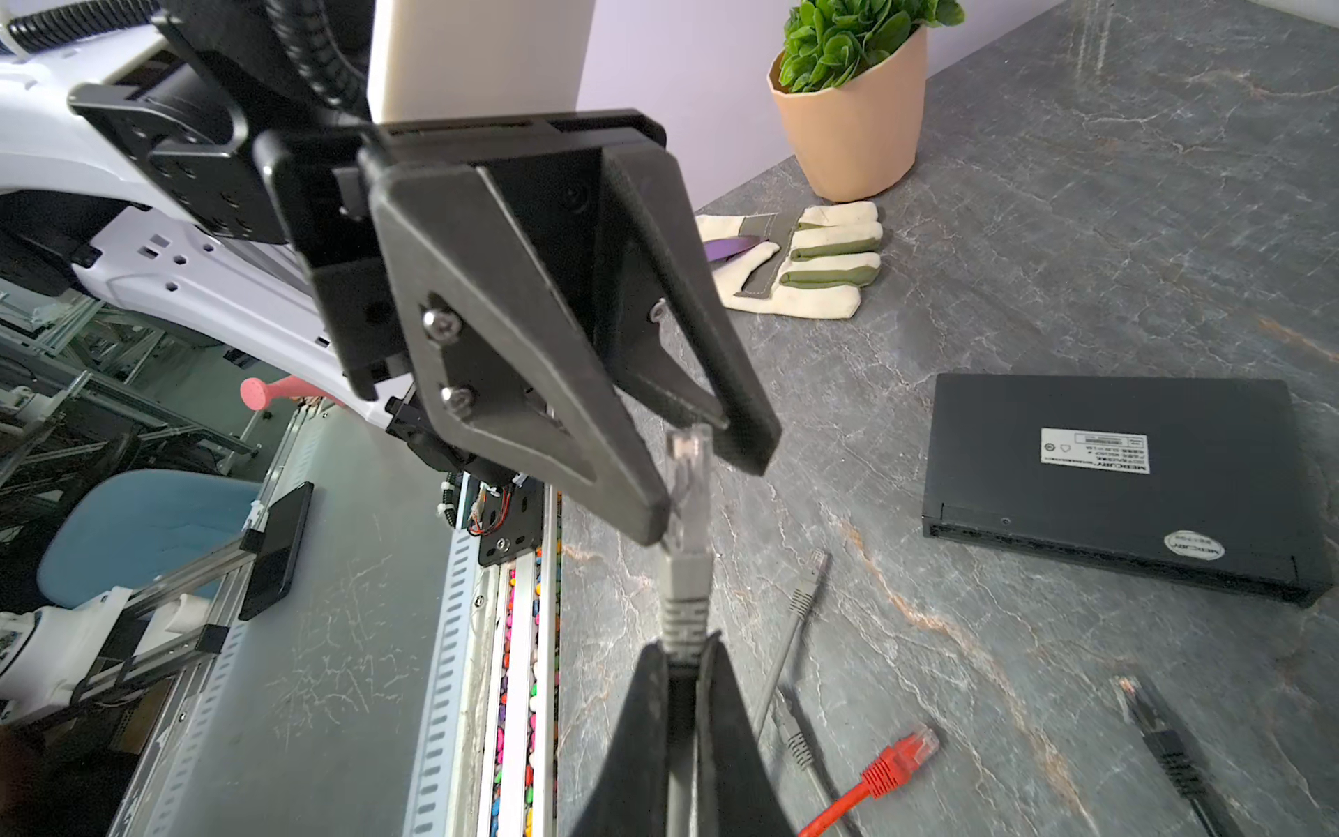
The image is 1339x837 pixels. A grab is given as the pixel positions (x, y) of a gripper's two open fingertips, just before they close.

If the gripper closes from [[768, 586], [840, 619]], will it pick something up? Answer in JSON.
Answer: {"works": true}

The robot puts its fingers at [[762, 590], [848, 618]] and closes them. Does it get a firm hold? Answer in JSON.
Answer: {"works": true}

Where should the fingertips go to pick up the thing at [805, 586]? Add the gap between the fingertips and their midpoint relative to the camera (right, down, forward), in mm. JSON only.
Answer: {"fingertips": [[779, 587], [831, 610]], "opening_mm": 36, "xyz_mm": [85, 122, 314]}

